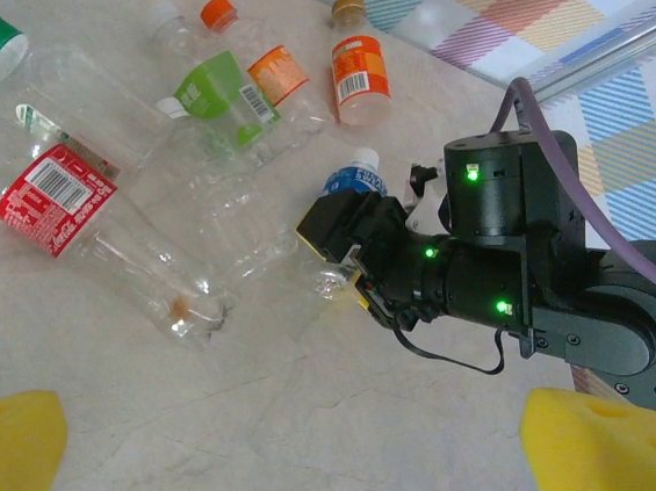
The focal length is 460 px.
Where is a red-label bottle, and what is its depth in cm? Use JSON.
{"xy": [52, 200], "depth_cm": 27.2}
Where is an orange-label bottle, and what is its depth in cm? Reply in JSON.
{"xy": [276, 71], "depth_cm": 41.0}
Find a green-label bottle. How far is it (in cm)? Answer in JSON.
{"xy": [214, 86], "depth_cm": 36.8}
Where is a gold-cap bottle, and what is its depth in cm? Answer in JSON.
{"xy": [360, 71], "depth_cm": 48.0}
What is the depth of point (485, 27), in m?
0.642
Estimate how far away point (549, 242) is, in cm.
24.4
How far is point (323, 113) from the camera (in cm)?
42.9
